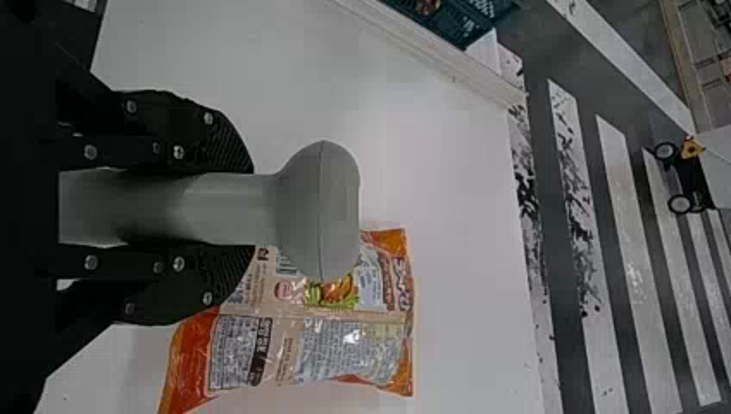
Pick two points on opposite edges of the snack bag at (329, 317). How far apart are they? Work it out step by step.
Actual size ≈ 21.1 cm
Opposite edges: (179, 329), (413, 311)
Size in pixels = √((413 - 179)² + (329 - 311)²) = 235 px
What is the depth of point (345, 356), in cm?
30.9
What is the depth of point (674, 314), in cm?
307.2
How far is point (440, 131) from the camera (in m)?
0.560
